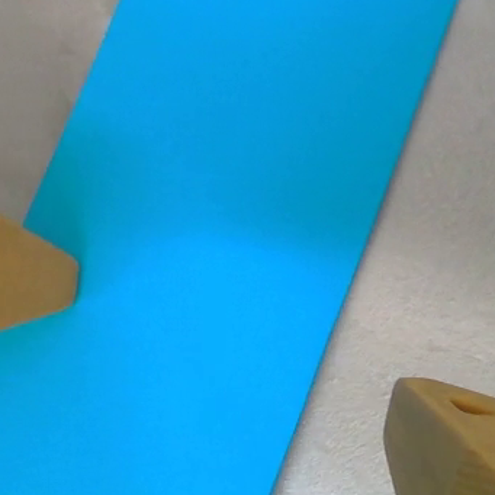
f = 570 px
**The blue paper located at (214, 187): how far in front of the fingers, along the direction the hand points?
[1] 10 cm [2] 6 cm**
[1]

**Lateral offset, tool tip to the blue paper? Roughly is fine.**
Right by 1 cm

